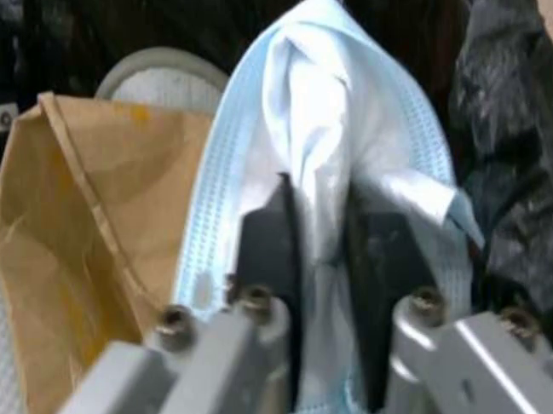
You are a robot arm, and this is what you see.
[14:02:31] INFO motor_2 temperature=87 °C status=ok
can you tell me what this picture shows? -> a two-fingered gripper is closing around a crumpled light blue face mask, with a stained brown paper item and black plastic around it.
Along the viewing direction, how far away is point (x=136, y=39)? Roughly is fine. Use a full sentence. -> The distance between the lens and point (x=136, y=39) is 0.23 meters.
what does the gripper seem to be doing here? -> grabbing a piece of trash
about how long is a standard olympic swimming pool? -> 50 metres
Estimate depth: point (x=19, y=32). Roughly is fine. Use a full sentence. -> Point (x=19, y=32) is at a depth of 0.21 meters.
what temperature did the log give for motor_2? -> 87 °c
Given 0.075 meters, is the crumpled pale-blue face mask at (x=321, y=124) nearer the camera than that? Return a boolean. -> False
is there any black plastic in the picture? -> yes, there's some shiny black plastic on the right side.
